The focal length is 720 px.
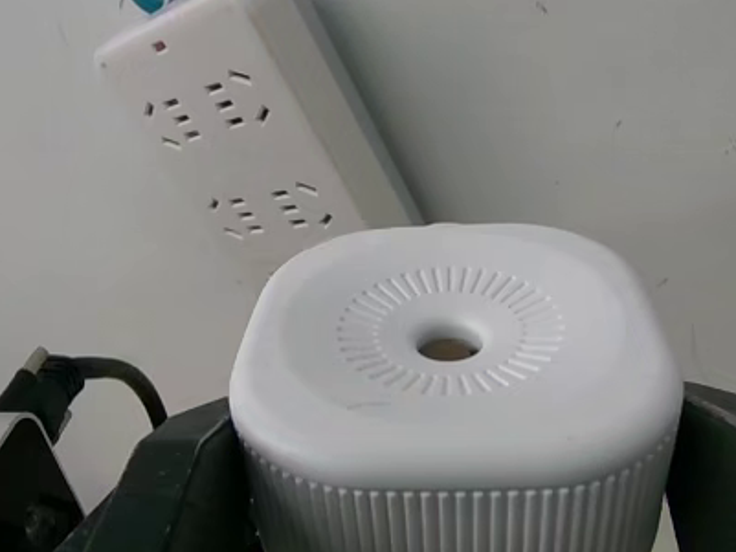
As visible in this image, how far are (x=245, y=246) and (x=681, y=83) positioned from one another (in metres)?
0.16

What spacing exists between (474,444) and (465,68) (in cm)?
18.5

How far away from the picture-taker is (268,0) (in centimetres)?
21.3

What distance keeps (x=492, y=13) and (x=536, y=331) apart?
0.511ft

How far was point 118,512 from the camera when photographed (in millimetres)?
69

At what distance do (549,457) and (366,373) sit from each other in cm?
2.5

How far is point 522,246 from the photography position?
0.365 feet

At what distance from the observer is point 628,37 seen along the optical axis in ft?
0.67

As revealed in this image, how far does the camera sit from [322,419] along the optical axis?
79mm

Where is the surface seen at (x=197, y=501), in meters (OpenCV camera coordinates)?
(-0.018, 0.023, 0.073)

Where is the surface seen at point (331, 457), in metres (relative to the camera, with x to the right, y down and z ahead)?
(-0.004, 0.019, 0.075)

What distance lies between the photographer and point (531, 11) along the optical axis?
21.5 centimetres

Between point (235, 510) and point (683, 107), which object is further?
point (683, 107)

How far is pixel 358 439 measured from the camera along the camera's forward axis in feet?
0.25

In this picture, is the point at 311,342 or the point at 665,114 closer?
the point at 311,342

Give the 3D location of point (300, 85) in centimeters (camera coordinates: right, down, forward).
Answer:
(-2.0, -5.7, 22.2)

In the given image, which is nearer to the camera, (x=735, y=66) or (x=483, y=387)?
(x=483, y=387)

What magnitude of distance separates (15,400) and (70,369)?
0.02 m

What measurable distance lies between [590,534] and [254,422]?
40 millimetres

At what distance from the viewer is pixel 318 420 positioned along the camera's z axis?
79 millimetres

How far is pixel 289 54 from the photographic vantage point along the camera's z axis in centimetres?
21.9
